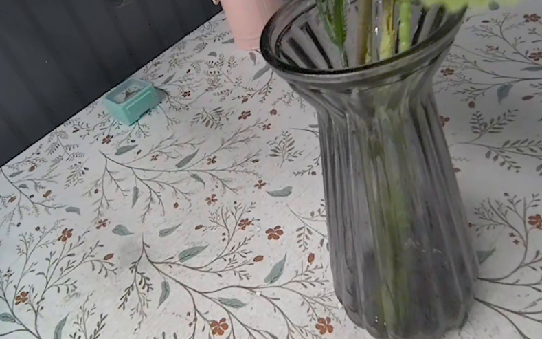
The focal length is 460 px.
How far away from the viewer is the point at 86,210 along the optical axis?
0.55 meters

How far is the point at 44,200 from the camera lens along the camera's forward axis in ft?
1.95

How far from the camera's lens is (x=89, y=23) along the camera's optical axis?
768 mm

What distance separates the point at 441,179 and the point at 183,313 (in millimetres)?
250

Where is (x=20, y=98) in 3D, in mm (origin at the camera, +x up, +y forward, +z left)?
(105, 737, 399)

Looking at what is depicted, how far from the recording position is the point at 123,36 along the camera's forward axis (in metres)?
0.81

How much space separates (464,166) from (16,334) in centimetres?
45.0

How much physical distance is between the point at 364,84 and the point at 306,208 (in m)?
0.25

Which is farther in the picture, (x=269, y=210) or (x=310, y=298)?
(x=269, y=210)

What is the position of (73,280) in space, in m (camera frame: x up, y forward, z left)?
(-0.106, 0.476, 0.204)

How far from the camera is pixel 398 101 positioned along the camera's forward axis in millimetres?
219

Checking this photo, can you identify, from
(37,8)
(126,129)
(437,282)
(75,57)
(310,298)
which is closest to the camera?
(437,282)

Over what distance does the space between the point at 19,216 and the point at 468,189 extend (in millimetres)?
529

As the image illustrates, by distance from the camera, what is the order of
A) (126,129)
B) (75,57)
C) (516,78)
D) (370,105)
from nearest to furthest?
(370,105), (516,78), (126,129), (75,57)

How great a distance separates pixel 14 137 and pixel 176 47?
0.30 meters

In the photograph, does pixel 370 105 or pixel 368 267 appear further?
pixel 368 267

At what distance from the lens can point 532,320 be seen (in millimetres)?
310

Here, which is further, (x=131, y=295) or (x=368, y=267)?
(x=131, y=295)

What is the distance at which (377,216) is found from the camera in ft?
0.85

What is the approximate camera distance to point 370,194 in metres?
0.25

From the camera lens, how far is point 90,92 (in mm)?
803

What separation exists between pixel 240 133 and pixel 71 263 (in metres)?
0.23

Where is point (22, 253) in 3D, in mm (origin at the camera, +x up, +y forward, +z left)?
(-90, 533, 287)
